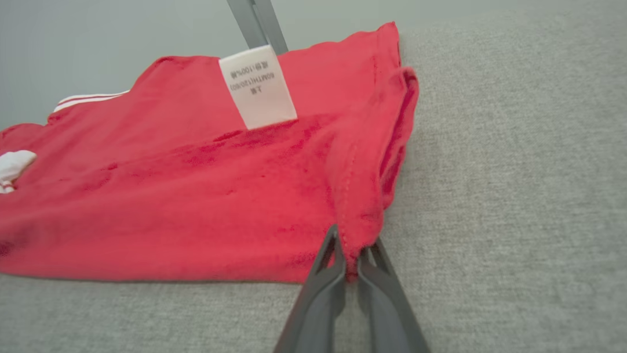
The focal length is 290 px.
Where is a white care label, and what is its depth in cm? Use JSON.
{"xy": [252, 71], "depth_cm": 12.7}
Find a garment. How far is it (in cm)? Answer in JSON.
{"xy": [164, 195], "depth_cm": 14.1}
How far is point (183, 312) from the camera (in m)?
0.111
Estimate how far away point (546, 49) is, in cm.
17.3
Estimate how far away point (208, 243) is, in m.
0.123
